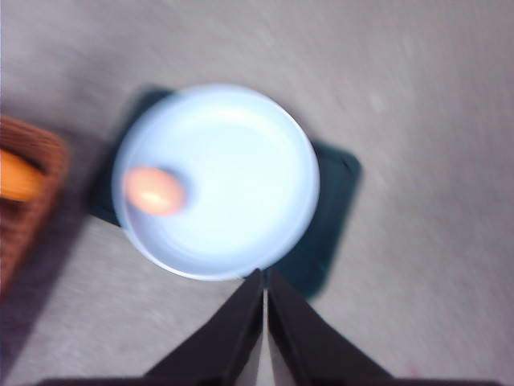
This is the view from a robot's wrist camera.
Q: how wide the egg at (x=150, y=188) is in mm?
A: Around 58 mm, I'd say.
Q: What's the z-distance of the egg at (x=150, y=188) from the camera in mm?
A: Close to 343 mm.
